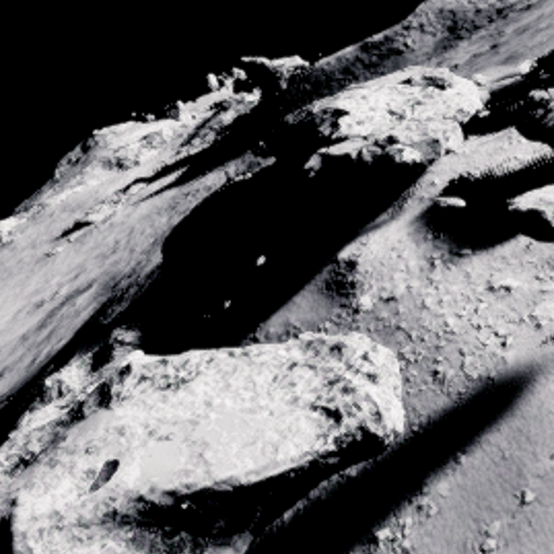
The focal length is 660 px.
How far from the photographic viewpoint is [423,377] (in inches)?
128

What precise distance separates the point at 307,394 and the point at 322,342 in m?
0.19

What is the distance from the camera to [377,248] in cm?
471

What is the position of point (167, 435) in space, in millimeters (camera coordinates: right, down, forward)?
(-279, 405, 1926)

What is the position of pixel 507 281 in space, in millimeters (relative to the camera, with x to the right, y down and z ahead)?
(1239, 13, 3457)

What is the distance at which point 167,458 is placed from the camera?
187 centimetres

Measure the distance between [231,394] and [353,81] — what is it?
3168cm

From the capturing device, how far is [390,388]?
1948mm

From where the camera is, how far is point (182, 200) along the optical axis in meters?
35.3

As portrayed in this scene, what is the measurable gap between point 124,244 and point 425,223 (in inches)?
1142

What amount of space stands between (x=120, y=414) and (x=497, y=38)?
18.8m

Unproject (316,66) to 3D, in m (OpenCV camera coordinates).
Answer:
(2.34, -12.47, 37.42)

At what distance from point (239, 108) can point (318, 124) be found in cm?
4961

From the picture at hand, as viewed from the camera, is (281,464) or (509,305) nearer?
(281,464)

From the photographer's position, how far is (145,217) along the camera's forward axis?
36.1 metres

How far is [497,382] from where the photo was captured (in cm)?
289

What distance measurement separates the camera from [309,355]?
2039 mm

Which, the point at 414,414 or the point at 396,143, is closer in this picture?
the point at 414,414

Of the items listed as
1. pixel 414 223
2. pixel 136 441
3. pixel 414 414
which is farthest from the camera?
pixel 414 223

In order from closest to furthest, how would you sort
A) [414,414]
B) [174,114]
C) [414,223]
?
[414,414] → [414,223] → [174,114]

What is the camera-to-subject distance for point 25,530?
1.83 m

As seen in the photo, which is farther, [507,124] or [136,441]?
[507,124]

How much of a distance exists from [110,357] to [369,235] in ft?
6.49
